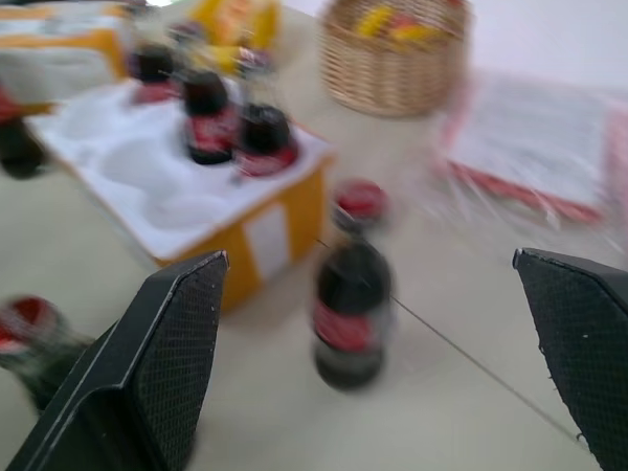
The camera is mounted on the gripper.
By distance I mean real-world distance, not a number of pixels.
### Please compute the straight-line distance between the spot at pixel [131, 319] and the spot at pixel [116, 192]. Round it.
~30 cm.

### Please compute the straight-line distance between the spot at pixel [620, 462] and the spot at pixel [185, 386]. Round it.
~7 cm.

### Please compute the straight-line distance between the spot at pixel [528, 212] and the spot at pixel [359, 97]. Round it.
~24 cm.

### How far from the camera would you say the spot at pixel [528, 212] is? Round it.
~40 cm.

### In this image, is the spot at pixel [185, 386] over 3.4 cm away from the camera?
Yep.

